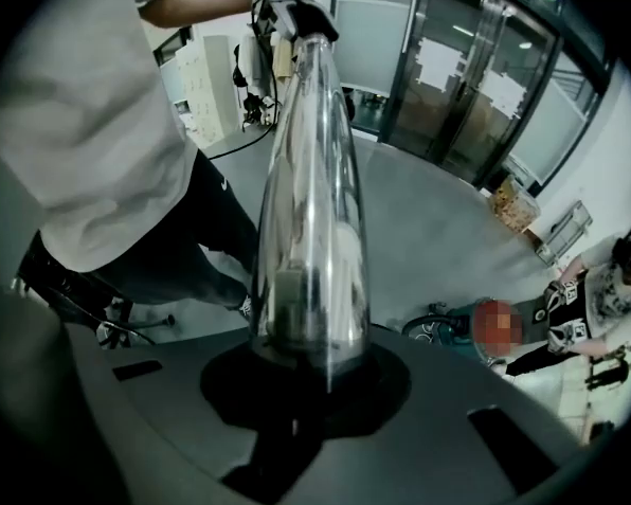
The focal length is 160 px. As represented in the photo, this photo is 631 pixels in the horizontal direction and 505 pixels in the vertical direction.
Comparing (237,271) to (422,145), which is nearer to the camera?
(237,271)

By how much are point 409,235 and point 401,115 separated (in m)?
1.809

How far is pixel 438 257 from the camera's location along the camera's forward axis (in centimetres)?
111.7

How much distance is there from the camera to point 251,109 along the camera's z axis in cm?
162.7

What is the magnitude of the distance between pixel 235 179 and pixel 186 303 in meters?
1.183

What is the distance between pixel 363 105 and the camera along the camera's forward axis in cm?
173.2

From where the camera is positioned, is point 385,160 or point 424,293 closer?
point 424,293

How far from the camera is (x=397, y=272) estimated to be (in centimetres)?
103.6

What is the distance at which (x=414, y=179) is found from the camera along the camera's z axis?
63.89 inches

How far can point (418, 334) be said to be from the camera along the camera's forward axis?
0.832 metres

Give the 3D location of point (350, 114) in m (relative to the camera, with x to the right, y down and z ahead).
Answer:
(0.566, -2.099, 1.939)

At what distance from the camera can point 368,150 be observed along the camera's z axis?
1.857 m

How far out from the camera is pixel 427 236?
3.981 ft

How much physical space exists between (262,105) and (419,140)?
2255 millimetres

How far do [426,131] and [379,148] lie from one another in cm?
72.2

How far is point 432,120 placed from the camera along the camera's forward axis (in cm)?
144.2

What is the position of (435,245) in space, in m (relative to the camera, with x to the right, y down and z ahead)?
(1.013, -0.049, 1.175)

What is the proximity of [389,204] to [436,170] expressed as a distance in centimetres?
138.9

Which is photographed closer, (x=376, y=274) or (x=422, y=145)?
(x=376, y=274)

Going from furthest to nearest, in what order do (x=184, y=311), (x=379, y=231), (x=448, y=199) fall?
(x=448, y=199), (x=379, y=231), (x=184, y=311)

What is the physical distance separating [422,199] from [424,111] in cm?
130.2

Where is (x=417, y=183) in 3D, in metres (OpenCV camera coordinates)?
(1.194, -0.781, 1.586)

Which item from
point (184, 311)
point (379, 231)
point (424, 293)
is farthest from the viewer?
point (379, 231)
